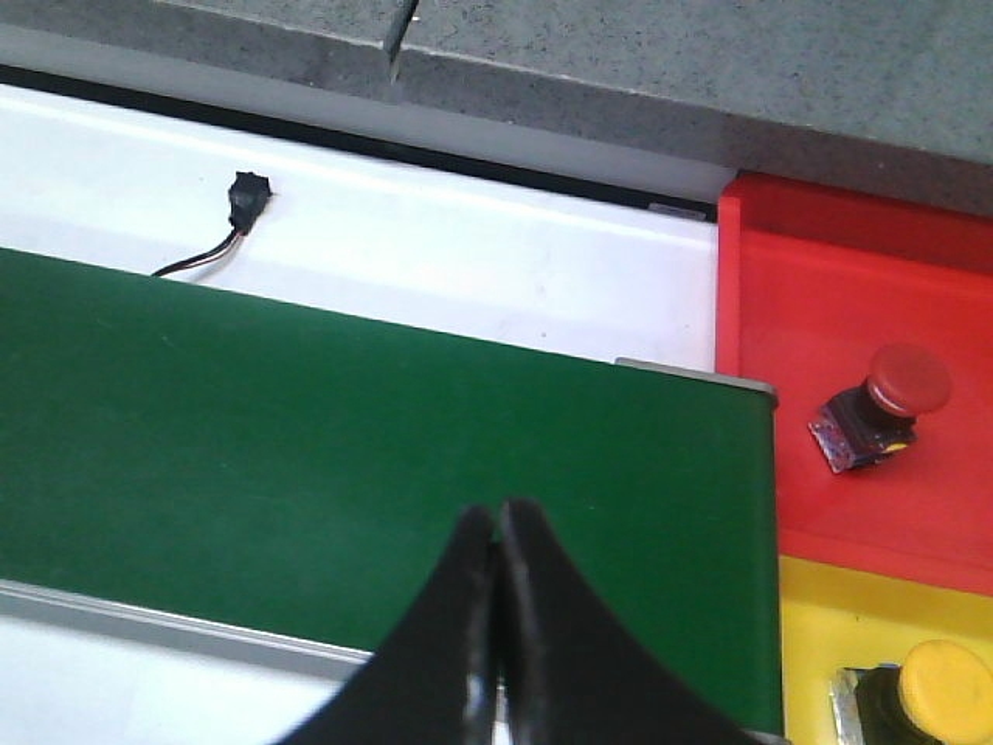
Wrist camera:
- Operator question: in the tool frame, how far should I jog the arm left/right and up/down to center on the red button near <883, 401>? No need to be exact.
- Right: 18 cm / down: 8 cm.
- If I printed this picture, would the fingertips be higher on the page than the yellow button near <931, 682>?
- Yes.
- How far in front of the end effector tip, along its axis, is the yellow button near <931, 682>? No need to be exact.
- Approximately 13 cm.
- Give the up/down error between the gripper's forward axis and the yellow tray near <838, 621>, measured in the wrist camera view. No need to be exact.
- Down: 18 cm.
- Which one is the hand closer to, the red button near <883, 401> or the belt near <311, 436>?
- The belt.
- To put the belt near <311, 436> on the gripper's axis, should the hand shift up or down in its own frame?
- Down.
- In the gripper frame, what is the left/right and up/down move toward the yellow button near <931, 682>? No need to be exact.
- Right: 16 cm / down: 15 cm.
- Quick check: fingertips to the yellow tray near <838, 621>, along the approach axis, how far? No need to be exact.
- Approximately 21 cm.
